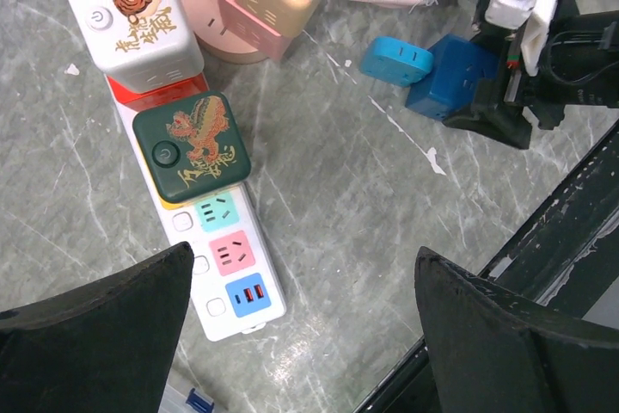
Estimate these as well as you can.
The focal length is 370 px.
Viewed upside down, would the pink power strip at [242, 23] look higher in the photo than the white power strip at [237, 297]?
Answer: No.
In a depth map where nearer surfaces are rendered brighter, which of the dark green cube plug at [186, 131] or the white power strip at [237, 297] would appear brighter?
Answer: The dark green cube plug.
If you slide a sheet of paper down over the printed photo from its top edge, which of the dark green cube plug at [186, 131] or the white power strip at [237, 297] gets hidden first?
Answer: The dark green cube plug.
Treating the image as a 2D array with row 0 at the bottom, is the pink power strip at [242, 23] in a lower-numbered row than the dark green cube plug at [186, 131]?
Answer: No.
